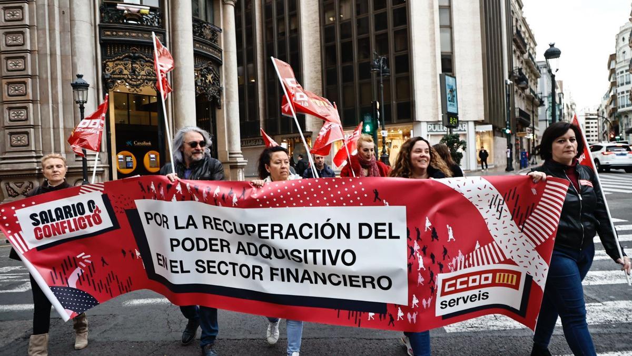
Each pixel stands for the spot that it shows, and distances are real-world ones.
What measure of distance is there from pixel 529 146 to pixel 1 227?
82153mm

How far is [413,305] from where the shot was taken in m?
3.34

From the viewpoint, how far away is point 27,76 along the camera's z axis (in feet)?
48.0

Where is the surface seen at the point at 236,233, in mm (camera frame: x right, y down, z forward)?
(-685, 475, 3826)

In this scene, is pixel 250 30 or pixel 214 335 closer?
pixel 214 335

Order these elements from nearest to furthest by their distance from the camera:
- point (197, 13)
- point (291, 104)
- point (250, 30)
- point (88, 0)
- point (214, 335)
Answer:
point (214, 335) < point (291, 104) < point (88, 0) < point (197, 13) < point (250, 30)

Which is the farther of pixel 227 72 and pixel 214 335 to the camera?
pixel 227 72

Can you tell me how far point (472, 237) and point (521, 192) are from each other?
50 centimetres

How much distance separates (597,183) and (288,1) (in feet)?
138

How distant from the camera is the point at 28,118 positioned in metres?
14.7

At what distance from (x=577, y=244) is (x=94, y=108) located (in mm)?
15856

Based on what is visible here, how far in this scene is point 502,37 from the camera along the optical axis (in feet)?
157

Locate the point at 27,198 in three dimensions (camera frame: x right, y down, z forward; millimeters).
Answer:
(-2747, 196, 4242)

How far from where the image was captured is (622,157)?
86.0ft

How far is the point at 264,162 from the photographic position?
14.4 ft

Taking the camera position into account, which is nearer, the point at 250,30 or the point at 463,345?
the point at 463,345

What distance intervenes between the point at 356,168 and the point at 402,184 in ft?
9.11

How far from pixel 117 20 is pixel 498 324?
16.4 m

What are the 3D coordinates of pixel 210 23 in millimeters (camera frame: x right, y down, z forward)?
(-4696, -6897, 19906)

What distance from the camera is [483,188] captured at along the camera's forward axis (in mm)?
3404

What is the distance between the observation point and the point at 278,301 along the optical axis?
12.1 feet

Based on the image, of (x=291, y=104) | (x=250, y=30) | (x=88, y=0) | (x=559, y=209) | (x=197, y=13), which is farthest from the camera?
(x=250, y=30)

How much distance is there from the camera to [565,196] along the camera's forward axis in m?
3.22
